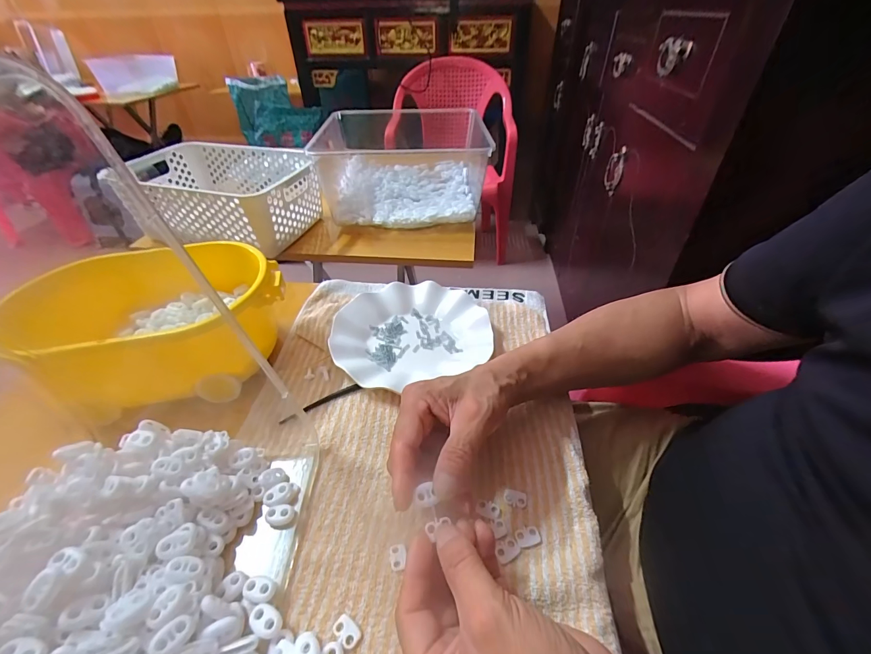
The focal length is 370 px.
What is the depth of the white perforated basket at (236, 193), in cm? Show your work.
Edge pixels: (131, 167), (319, 182)
True size ≈ 33.2 cm
Size in pixels = √((319 − 131)² + (182 − 167)²) = 189 px
Depth = focal length × true size / size in pixels = 370 × 33.2 / 189 = 65.0 cm
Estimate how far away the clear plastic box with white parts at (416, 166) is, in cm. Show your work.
Edge pixels: (307, 155), (493, 140)
True size ≈ 36.8 cm
Size in pixels = √((493 − 307)² + (155 − 140)²) = 187 px
Depth = focal length × true size / size in pixels = 370 × 36.8 / 187 = 72.8 cm
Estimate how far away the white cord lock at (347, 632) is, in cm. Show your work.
Edge pixels: (336, 620), (357, 644)
True size ≈ 2.1 cm
Size in pixels = √((357 − 336)² + (644 − 620)²) = 32 px
Depth = focal length × true size / size in pixels = 370 × 2.1 / 32 = 24.3 cm
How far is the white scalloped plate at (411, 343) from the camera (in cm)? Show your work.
Edge pixels: (332, 360), (486, 309)
True size ≈ 19.5 cm
Size in pixels = √((486 − 332)² + (360 − 309)²) = 162 px
Depth = focal length × true size / size in pixels = 370 × 19.5 / 162 = 44.5 cm
